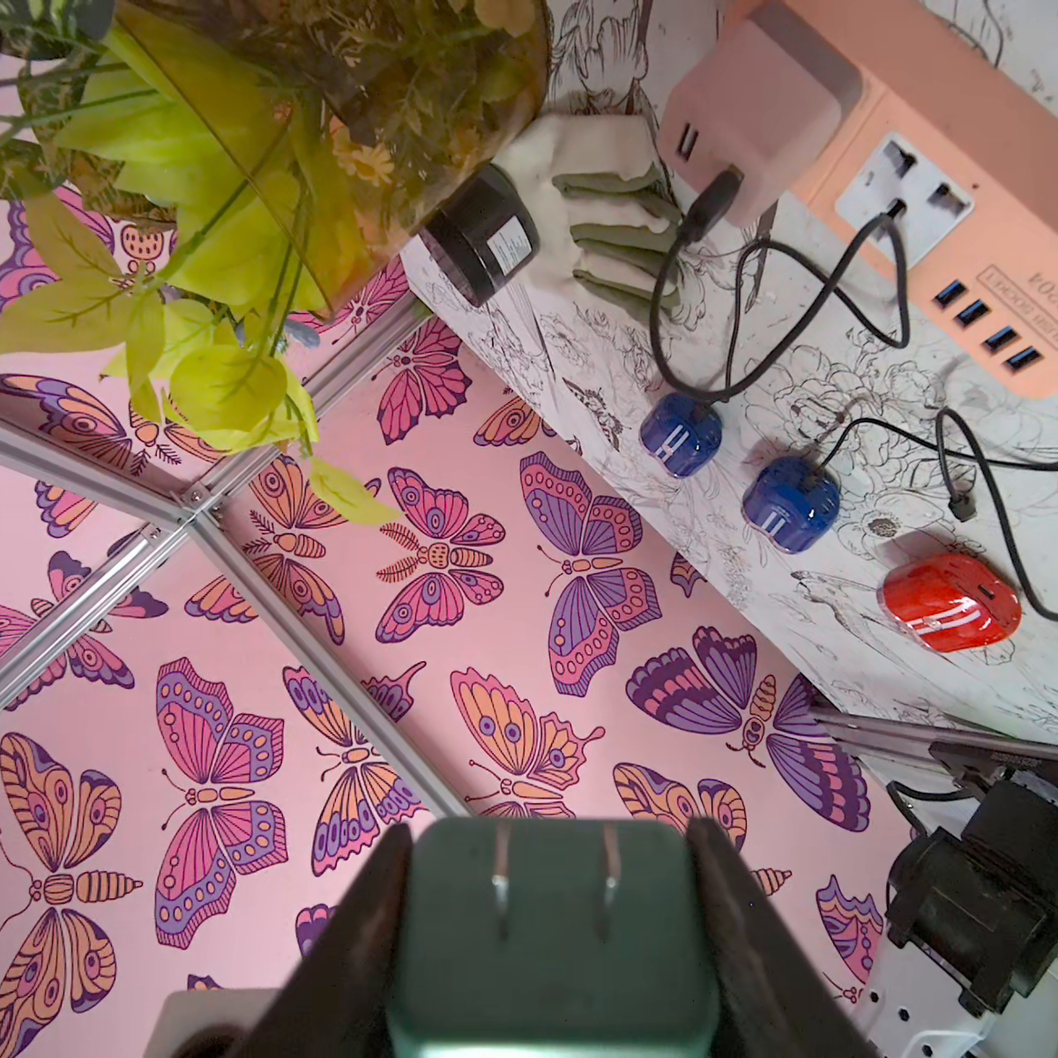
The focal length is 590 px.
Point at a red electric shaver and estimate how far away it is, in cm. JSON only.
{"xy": [950, 604], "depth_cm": 32.6}
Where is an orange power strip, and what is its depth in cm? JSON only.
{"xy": [1002, 237], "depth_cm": 17.8}
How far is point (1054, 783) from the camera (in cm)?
41.6
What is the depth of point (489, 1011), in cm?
7.1
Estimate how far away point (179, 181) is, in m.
0.258
